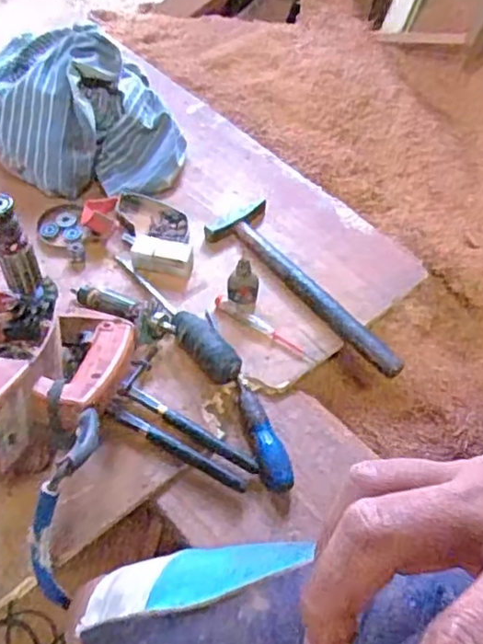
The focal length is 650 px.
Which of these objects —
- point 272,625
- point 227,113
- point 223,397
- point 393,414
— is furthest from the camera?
point 227,113

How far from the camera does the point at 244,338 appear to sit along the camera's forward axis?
71.9cm

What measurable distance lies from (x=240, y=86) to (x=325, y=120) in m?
0.146

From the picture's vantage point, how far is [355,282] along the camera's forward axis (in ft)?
2.498

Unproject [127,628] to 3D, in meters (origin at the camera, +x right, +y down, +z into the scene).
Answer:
(-0.087, 0.233, 0.492)

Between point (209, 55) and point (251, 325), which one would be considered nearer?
point (251, 325)

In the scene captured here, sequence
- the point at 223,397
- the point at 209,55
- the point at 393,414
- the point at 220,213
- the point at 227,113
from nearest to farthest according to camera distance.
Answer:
the point at 223,397
the point at 393,414
the point at 220,213
the point at 227,113
the point at 209,55

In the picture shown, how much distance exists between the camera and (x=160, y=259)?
29.50 inches

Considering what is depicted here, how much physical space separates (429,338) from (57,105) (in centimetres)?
54.9

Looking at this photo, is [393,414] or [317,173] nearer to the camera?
[393,414]

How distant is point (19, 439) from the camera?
0.522 m

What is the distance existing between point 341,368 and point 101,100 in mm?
451

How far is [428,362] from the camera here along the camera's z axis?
2.684 feet

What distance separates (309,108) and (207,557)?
26.81 inches

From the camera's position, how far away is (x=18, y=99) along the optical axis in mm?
780

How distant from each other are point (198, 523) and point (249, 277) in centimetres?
26.2

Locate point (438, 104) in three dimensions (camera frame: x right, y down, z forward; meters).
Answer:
(0.316, -0.349, 1.042)

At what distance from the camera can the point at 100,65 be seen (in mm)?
811

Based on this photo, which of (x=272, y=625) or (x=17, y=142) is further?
(x=17, y=142)

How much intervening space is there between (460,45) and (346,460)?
0.743 metres

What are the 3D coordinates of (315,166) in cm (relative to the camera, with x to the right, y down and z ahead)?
(10.3, -21.8, 90.7)

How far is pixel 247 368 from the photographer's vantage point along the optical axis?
2.274ft

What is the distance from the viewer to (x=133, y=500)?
24.00 inches
